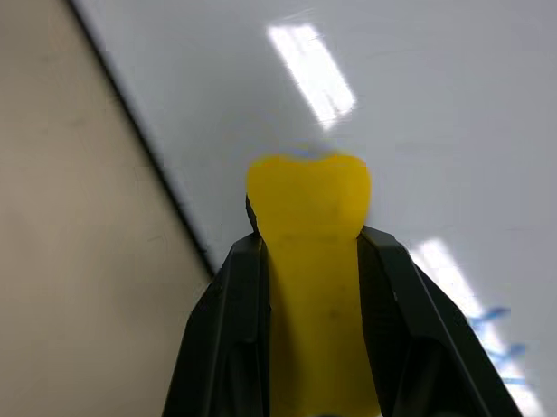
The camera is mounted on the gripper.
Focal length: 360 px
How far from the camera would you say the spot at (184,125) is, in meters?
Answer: 0.125 m
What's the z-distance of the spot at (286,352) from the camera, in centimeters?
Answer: 8.3 cm
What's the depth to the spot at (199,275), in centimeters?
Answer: 12.3 cm
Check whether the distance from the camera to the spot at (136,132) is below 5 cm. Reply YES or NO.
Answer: NO
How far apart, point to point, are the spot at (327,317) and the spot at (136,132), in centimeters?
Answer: 9.8 cm
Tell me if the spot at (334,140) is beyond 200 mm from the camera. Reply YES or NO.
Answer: NO
